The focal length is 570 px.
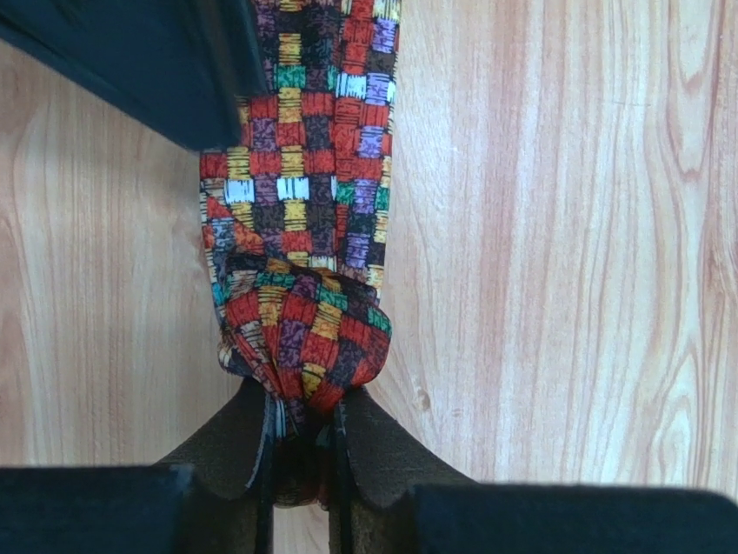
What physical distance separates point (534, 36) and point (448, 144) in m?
0.037

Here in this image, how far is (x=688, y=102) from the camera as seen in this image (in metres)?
0.163

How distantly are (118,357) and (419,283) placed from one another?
8.7 centimetres

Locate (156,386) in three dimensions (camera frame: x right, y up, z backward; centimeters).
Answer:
(-6.0, -3.1, -15.4)

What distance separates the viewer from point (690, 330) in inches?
6.47

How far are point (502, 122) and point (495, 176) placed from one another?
15 mm

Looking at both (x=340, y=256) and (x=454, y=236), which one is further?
(x=454, y=236)

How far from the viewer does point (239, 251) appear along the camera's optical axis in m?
0.123

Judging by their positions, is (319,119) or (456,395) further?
(456,395)

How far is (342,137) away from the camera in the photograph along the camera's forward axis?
0.135m

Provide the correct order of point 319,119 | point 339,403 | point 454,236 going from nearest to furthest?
point 339,403 < point 319,119 < point 454,236

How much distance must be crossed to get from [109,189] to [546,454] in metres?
0.143

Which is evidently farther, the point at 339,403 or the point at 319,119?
the point at 319,119

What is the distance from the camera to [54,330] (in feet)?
0.497

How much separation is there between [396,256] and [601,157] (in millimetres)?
62

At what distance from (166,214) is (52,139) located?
3.9 cm

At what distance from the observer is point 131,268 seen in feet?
0.502

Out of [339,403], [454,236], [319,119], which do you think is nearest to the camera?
[339,403]

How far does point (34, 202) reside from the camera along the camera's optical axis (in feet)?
0.494

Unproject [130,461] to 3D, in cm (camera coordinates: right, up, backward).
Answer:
(-6.8, -5.3, -15.3)

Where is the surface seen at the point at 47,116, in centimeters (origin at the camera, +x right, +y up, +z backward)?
(-9.0, 4.5, -15.1)

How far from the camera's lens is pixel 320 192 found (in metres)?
0.129

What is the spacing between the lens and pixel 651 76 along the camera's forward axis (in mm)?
163
